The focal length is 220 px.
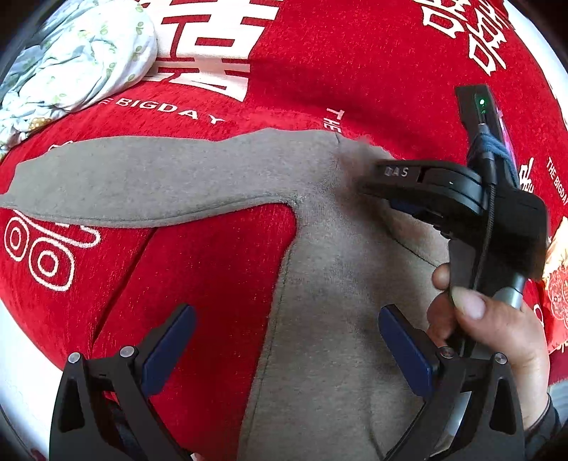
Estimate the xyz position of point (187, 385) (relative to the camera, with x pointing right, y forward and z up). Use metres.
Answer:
(-0.067, 0.114, -0.097)

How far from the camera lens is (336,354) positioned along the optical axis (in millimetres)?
141

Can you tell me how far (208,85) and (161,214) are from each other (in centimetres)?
32.9

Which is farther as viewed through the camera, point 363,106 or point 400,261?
point 363,106

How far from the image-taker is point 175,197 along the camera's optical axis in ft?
0.589

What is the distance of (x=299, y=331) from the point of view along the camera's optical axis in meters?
0.142

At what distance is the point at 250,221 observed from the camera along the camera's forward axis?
18.2 cm

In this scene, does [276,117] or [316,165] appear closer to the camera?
[316,165]

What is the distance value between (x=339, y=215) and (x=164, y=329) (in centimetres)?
16.7

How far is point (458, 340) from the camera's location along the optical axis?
8.6 centimetres

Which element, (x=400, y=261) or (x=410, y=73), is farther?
(x=410, y=73)

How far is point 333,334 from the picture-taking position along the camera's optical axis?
147 mm

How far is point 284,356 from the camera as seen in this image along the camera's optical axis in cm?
13.3

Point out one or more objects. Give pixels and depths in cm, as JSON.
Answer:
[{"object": "red cloth", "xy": [302, 71], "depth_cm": 28.9}, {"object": "small grey long-sleeved garment", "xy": [330, 284], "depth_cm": 16.3}]

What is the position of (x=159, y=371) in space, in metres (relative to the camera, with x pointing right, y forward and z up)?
(-0.049, 0.064, -0.051)

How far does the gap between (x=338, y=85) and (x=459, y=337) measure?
38.4 cm

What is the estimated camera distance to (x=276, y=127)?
0.975 feet

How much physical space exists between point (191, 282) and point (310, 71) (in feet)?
1.195
